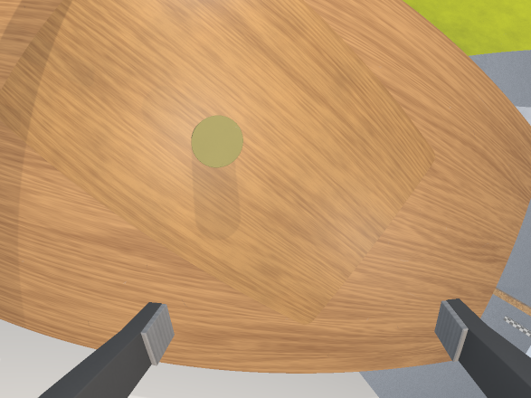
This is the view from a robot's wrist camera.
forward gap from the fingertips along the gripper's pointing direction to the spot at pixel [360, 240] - 23.9 cm
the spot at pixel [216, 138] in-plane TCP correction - left by 6.3 cm, up by 6.6 cm
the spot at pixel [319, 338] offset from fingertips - right by 2.1 cm, down by 18.9 cm, forward by 22.6 cm
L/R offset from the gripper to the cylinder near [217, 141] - left by 6.2 cm
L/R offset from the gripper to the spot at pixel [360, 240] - right by 6.8 cm
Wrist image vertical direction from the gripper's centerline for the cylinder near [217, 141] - up
